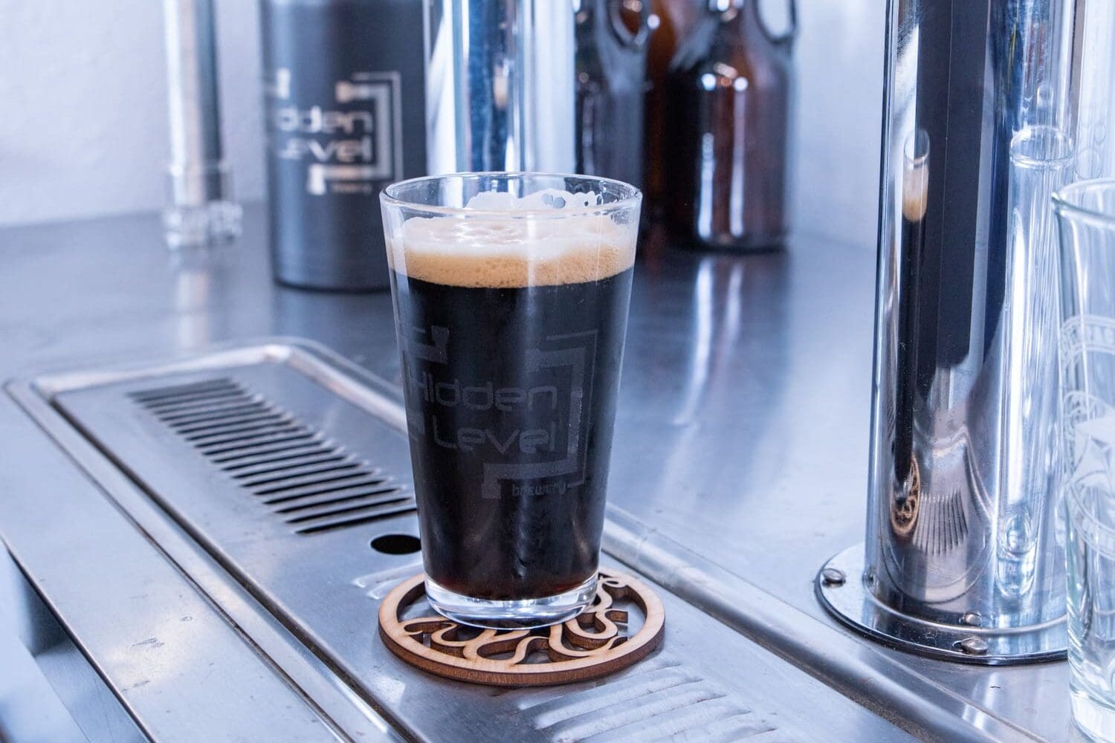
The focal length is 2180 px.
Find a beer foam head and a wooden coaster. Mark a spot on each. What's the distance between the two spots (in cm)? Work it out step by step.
Beer foam head: at (514, 243), depth ≈ 69.3 cm
Wooden coaster: at (526, 645), depth ≈ 73.3 cm
Gap in the image plane ≈ 13.3 cm
Depth gap = 73.3 - 69.3 = 4.0 cm
Total distance = √(gap in the image plane² + depth gap²) = √(13.3² + 4.0²) = 13.9 cm
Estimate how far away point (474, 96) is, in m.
1.003
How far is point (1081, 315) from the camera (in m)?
0.648
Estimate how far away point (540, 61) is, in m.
1.025
